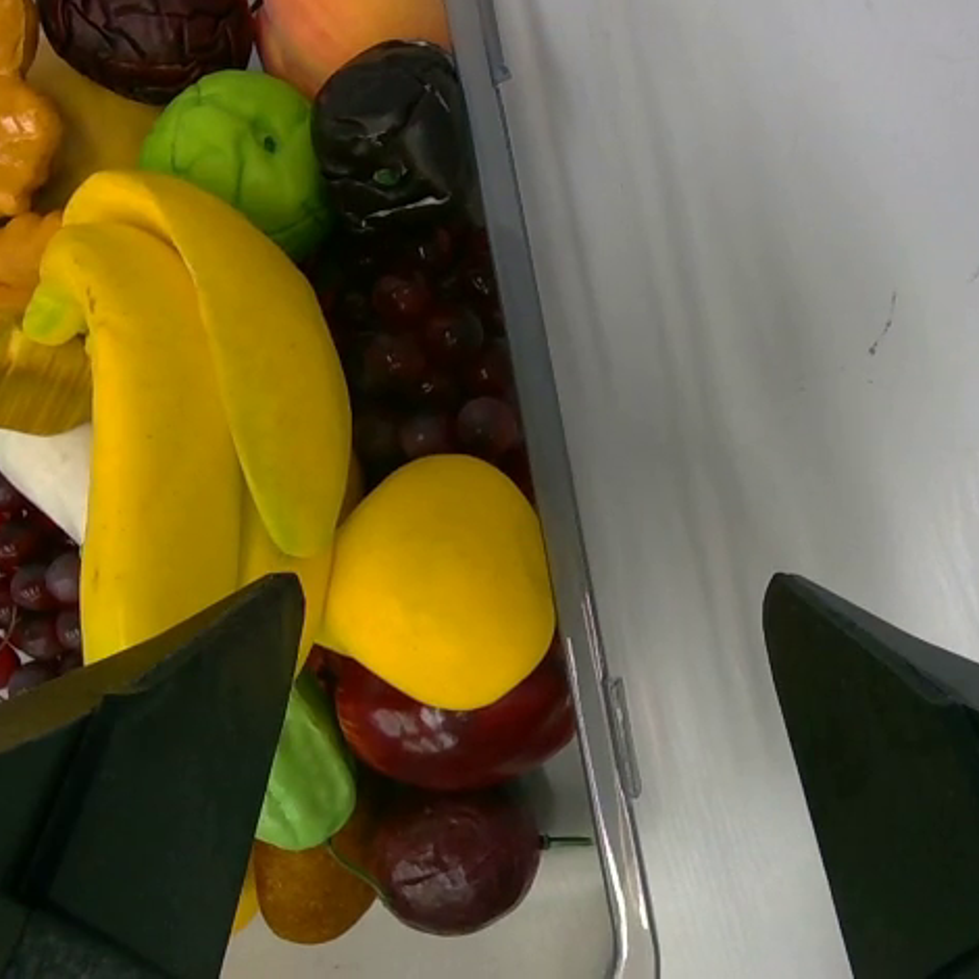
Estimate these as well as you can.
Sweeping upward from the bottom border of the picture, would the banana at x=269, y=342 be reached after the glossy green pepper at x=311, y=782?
yes
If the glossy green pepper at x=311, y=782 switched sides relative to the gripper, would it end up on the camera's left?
no
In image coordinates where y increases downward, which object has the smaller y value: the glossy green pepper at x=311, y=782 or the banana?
the banana
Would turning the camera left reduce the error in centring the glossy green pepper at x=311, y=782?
yes
